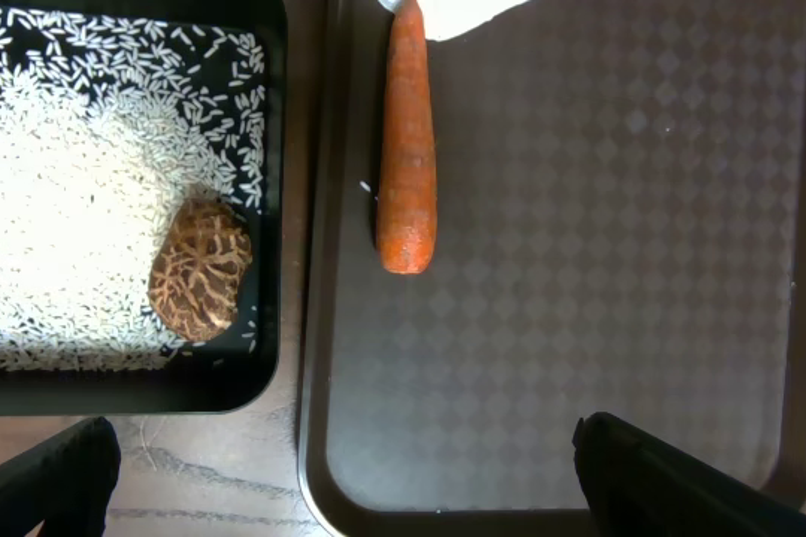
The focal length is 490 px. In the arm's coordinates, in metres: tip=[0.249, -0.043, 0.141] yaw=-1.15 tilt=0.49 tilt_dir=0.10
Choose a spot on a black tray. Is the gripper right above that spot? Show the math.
Black tray: pixel (211, 381)
Going straight down, the gripper lands at: (296, 338)
Offset right in the image ≈ -0.042 m
Offset up in the image ≈ -0.020 m
Image right, in the arm's axes = (cos(yaw), sin(yaw)) = (cos(-1.15), sin(-1.15)) = (0.408, -0.913)
Image up, in the arm's axes = (-sin(yaw), cos(yaw)) = (0.913, 0.408)
Move = offset right * image right + offset up * image up = -0.042 * (0.408, -0.913) + (-0.020) * (0.913, 0.408) = (-0.035, 0.030) m
Goal = tip + move = (0.249, -0.043) + (-0.035, 0.030) = (0.214, -0.013) m
Length of the move = sqrt((-0.035)^2 + 0.030^2) = 0.046 m
Lined up (within 0.02 m)? 0.046 >= 0.02, so no
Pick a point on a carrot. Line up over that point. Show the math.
Carrot: pixel (406, 225)
Going straight down, the gripper lands at: (296, 338)
Offset right in the image ≈ 0.048 m
Offset up in the image ≈ 0.055 m
Image right, in the arm's axes = (cos(yaw), sin(yaw)) = (cos(-1.15), sin(-1.15)) = (0.408, -0.913)
Image up, in the arm's axes = (-sin(yaw), cos(yaw)) = (0.913, 0.408)
Move = offset right * image right + offset up * image up = 0.048 * (0.408, -0.913) + 0.055 * (0.913, 0.408) = (0.070, -0.021) m
Goal = tip + move = (0.249, -0.043) + (0.070, -0.021) = (0.319, -0.064) m
Length of the move = sqrt(0.070^2 + (-0.021)^2) = 0.073 m
Lined up before moving (within 0.02 m)? 0.073 >= 0.02, so no
